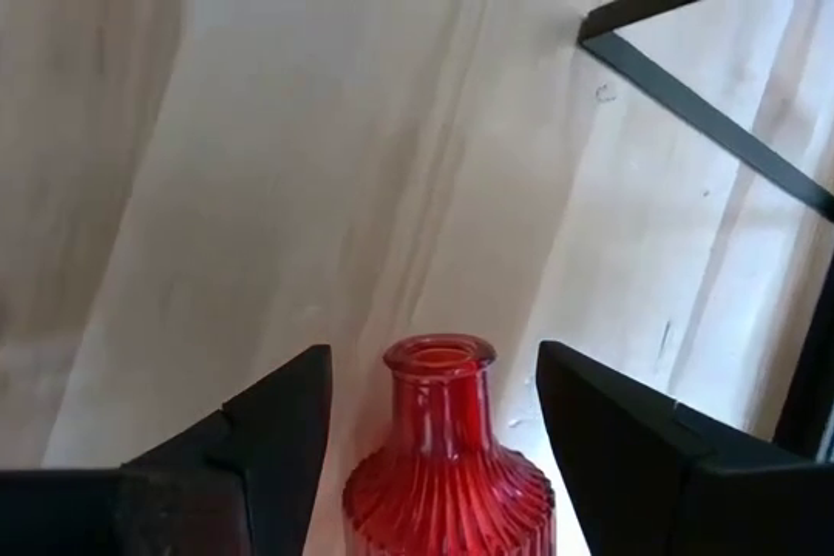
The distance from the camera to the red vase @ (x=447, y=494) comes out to 11cm.
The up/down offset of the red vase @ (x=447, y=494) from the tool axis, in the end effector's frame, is 3cm down.
